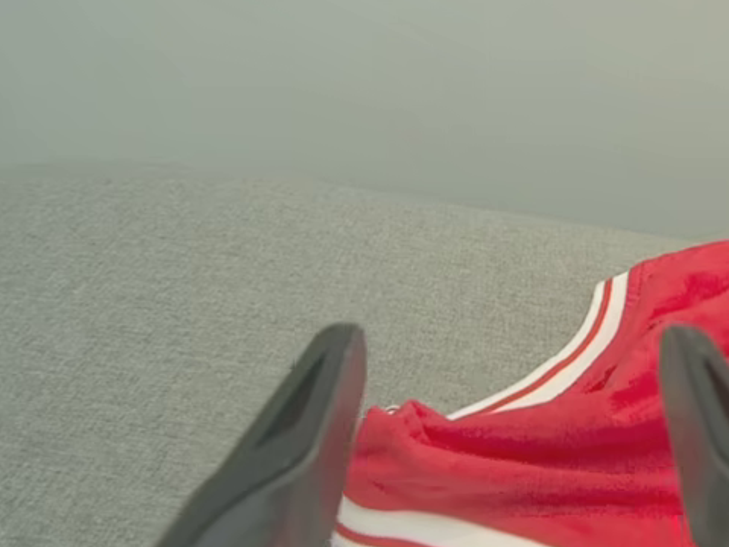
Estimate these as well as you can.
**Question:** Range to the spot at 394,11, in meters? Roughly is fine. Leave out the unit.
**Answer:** 0.66

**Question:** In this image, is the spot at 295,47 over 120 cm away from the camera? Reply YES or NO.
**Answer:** NO

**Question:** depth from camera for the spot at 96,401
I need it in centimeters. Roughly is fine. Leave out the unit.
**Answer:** 27

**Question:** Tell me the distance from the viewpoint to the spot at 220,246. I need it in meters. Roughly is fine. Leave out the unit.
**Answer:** 0.36

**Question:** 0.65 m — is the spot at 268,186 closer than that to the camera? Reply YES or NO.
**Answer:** YES

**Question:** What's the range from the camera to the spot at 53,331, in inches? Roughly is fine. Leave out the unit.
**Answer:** 12

